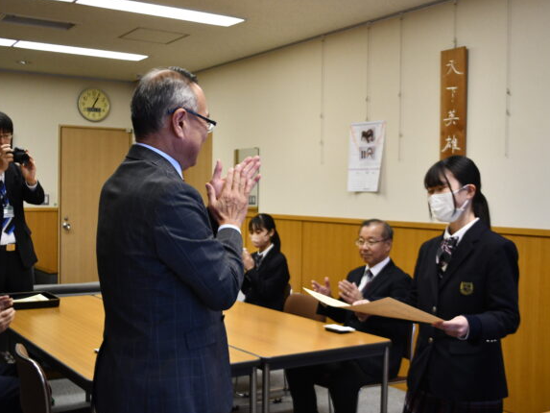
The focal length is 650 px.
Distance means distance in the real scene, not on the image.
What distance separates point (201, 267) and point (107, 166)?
7601 millimetres

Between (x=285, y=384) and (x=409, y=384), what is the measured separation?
229 cm

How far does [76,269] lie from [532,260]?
239 inches

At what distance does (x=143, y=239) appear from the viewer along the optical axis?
1517 millimetres

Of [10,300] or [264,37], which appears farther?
[264,37]

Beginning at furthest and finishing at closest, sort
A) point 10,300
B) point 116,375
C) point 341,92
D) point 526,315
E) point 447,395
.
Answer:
1. point 341,92
2. point 526,315
3. point 10,300
4. point 447,395
5. point 116,375

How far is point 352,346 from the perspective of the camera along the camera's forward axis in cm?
295

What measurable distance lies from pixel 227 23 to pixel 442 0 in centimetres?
182

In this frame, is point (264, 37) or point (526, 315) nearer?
point (526, 315)

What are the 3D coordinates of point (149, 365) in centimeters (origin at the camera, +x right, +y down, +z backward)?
(-30, 37, -153)

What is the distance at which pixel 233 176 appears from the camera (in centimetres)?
169

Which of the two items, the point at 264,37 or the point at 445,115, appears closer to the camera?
the point at 445,115

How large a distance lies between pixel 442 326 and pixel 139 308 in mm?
1224

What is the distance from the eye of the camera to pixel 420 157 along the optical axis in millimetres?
5057

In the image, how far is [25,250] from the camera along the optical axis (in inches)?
154

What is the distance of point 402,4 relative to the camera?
4.96 m

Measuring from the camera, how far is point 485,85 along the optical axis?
15.0ft

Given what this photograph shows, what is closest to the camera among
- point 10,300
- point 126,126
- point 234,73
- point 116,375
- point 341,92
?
point 116,375

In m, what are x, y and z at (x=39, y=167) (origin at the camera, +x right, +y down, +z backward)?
(-3.01, -0.50, -8.28)

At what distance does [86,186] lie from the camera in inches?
339

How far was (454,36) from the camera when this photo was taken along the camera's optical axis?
15.7 ft

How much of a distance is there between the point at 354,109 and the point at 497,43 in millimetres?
1476

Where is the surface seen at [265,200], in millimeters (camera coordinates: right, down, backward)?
(-101, -66, -6831)
